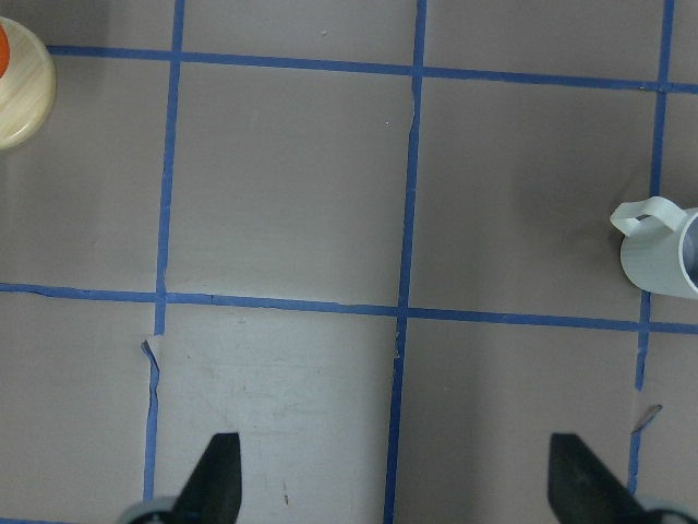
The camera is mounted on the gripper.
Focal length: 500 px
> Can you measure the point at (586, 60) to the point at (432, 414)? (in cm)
37.9 cm
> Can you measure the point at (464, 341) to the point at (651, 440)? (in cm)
21.3 cm
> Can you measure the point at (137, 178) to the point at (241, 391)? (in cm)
23.2 cm
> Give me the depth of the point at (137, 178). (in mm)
494 mm
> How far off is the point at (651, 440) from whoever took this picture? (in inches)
19.7 in
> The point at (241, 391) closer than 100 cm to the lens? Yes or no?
yes
